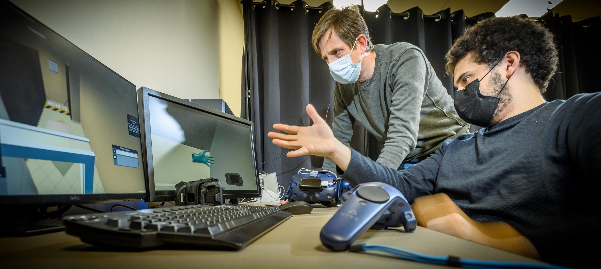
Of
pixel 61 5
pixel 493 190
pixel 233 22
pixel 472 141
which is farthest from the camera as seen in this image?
pixel 233 22

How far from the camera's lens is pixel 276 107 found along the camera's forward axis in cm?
205

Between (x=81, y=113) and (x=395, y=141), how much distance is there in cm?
102

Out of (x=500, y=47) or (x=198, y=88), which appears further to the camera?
(x=198, y=88)

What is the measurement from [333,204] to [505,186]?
2.02ft

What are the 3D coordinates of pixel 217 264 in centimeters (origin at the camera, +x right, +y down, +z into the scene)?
(-9, 13, 28)

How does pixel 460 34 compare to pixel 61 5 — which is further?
pixel 460 34

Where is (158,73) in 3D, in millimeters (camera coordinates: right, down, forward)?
(-579, -250, 1099)

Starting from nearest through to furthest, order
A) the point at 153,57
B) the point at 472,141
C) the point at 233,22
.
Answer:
1. the point at 472,141
2. the point at 153,57
3. the point at 233,22

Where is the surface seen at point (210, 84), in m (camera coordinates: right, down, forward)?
(-0.57, -0.31, 1.70)

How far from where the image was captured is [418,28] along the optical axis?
231 centimetres

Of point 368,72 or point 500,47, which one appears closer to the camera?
point 500,47

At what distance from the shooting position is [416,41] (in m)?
2.33

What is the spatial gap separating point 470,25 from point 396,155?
6.81ft

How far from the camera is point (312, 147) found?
29.3 inches

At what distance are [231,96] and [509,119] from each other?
1.72 metres

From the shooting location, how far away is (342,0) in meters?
2.37

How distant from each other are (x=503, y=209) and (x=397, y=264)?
53 centimetres

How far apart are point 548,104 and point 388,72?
0.74 meters

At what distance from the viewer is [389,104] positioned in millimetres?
1399

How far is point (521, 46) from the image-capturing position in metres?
0.87

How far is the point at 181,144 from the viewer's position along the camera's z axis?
866 millimetres

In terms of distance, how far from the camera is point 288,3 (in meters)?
2.33
